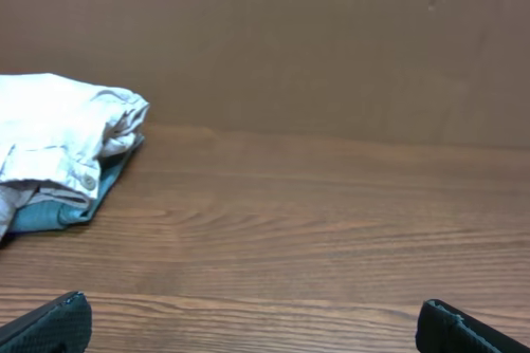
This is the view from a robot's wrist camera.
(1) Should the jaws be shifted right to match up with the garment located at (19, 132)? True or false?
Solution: false
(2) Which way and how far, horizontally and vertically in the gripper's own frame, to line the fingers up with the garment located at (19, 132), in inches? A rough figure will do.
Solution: left 9 in; down 1 in
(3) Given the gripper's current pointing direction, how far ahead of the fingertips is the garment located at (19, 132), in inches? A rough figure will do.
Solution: 10 in
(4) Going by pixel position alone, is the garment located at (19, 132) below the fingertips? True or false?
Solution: false
